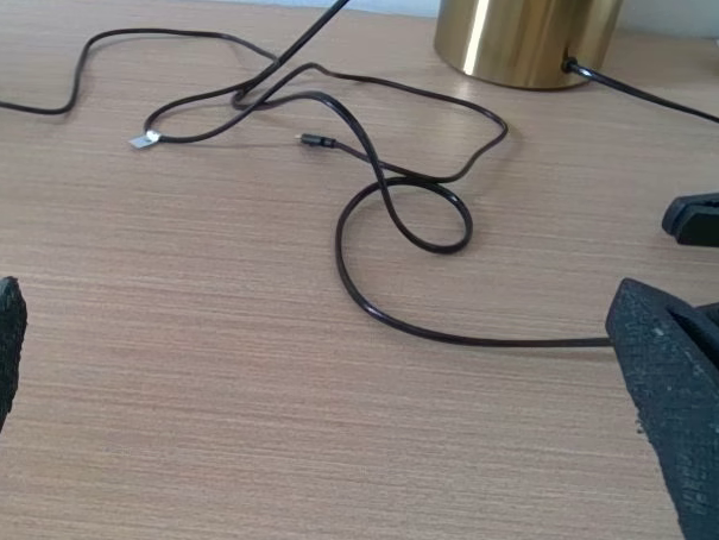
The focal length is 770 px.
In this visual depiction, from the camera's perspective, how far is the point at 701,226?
0.432 meters

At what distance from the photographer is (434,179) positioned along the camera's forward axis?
44.7 cm

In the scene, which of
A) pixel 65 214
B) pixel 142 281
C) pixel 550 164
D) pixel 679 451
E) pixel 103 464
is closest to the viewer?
pixel 679 451

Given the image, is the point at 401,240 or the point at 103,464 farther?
the point at 401,240

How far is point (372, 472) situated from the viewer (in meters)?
0.290

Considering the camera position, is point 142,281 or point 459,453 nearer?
point 459,453

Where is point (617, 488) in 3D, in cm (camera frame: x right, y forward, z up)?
(9.8, 30.2, -8.4)

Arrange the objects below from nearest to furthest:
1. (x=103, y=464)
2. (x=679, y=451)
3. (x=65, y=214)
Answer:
1. (x=679, y=451)
2. (x=103, y=464)
3. (x=65, y=214)

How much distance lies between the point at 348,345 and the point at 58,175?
0.200 meters

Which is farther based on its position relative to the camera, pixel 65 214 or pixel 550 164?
pixel 550 164

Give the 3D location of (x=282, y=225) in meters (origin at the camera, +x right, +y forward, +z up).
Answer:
(-0.041, 0.404, 0.023)

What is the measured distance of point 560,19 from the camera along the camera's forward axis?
522mm

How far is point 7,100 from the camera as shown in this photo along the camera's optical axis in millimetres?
475

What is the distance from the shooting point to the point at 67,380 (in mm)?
303

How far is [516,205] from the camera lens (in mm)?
445

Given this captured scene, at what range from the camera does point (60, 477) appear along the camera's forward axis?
267 millimetres

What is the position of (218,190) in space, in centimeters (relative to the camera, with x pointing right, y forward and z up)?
(-7.8, 42.2, 4.3)

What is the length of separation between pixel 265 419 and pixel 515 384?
0.359ft

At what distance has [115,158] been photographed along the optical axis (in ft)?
1.431

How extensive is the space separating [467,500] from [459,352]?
0.256 ft

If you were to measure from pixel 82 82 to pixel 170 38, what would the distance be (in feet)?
0.298

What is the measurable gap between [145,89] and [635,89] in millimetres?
329

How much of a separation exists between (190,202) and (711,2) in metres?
0.461
